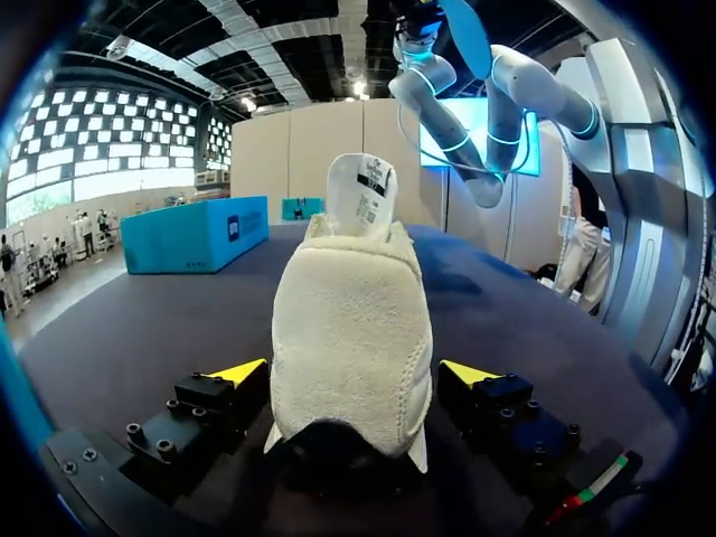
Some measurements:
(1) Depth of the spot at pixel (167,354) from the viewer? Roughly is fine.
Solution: 17 cm.
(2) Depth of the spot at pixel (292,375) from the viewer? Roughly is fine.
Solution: 6 cm.
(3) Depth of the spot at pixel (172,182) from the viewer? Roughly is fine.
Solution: 483 cm.
